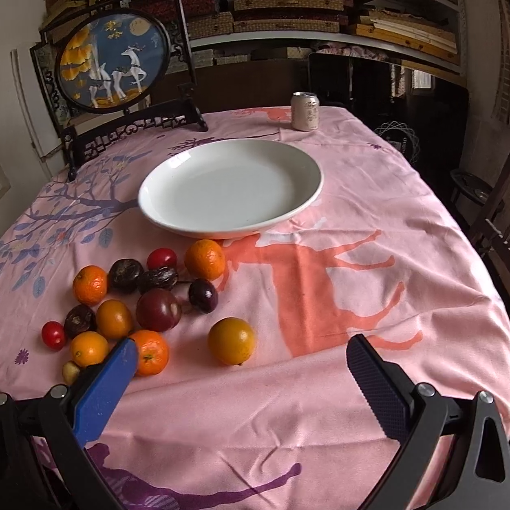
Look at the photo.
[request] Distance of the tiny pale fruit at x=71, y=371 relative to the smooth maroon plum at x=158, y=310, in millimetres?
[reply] roughly 102 millimetres
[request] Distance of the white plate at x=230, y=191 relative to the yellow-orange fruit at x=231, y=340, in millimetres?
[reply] roughly 233 millimetres
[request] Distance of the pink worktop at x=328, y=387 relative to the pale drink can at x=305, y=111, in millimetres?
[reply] roughly 540 millimetres
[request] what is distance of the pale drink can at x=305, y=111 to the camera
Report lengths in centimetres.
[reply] About 47.2 centimetres from the camera.
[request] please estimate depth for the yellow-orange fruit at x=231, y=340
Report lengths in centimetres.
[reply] 17.7 centimetres, roughly.
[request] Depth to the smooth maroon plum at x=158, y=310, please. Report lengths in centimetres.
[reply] Around 19.6 centimetres.
